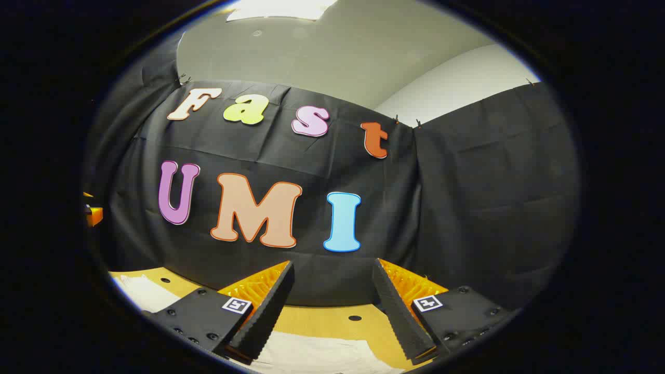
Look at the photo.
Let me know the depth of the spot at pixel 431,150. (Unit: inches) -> The camera is 41.1in from the spot at pixel 431,150.
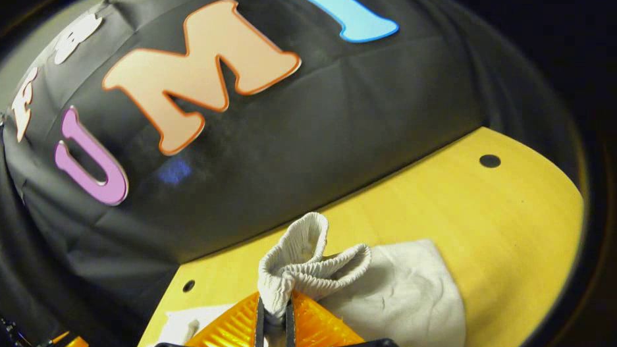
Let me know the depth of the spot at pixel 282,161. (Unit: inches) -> The camera is 18.6in from the spot at pixel 282,161.
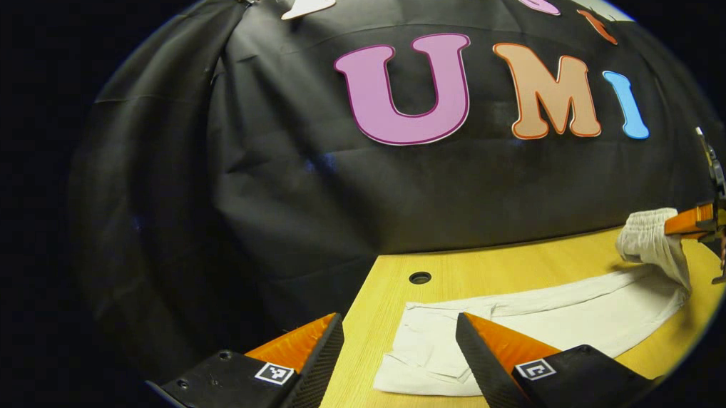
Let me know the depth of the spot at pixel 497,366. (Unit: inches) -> The camera is 2.3in from the spot at pixel 497,366.
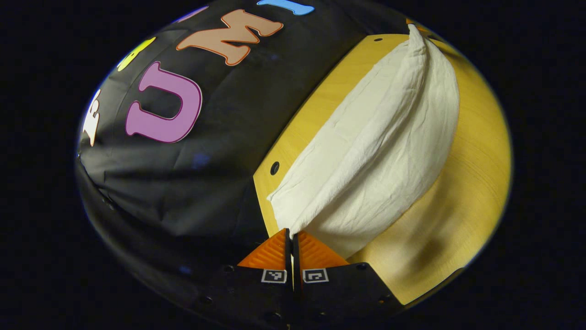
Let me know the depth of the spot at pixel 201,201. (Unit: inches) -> The camera is 20.8in from the spot at pixel 201,201.
